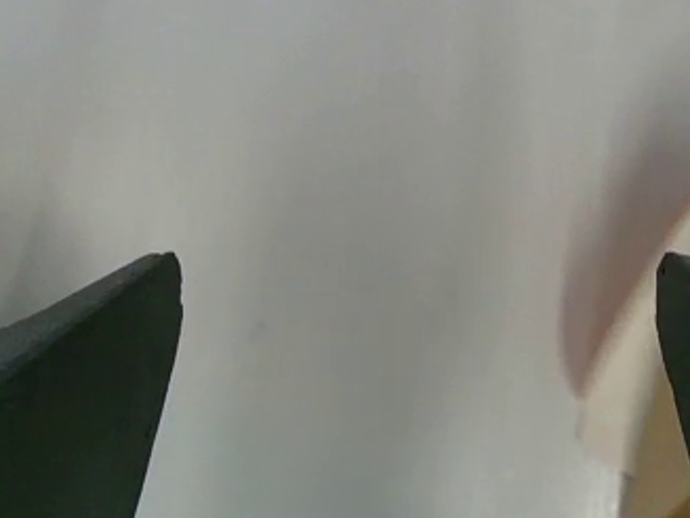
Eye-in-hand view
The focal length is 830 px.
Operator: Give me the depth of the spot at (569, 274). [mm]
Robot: Its depth is about 408mm.
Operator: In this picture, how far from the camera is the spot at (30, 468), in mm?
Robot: Its depth is about 100mm.
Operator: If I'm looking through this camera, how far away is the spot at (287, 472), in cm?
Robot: 41.9cm.
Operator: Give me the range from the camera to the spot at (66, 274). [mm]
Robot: Around 461mm.
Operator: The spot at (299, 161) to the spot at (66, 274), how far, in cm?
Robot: The distance is about 14.0cm.
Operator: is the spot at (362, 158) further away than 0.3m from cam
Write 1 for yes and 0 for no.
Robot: 1
